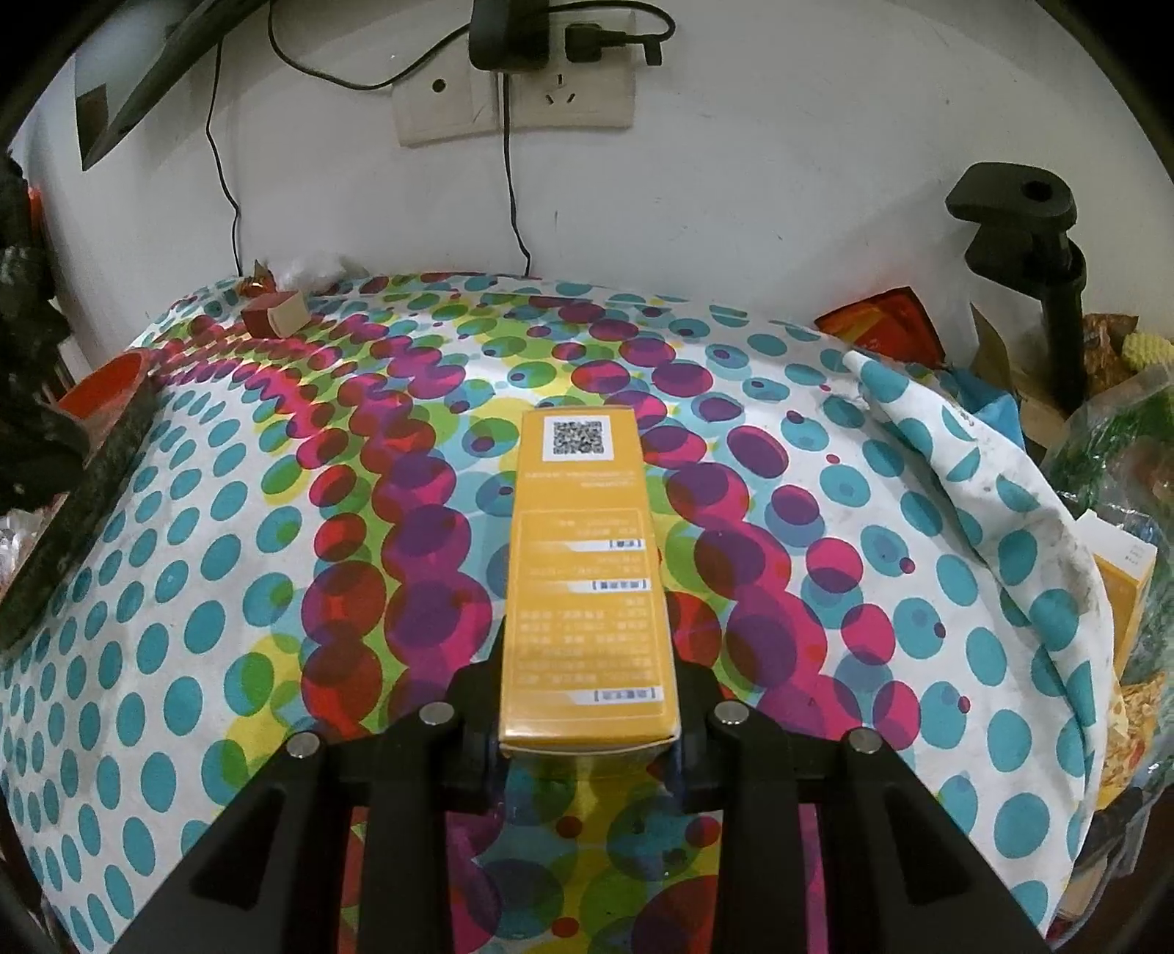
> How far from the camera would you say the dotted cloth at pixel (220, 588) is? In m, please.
Maybe 0.140 metres.
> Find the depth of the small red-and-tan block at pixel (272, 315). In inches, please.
Its depth is about 10.2 inches.
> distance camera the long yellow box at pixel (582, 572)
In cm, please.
Estimated at 8.6 centimetres.
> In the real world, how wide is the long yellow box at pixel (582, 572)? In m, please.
0.030 metres or so.
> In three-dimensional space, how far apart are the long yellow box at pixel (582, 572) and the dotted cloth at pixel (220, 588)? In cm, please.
Roughly 15.9 centimetres.
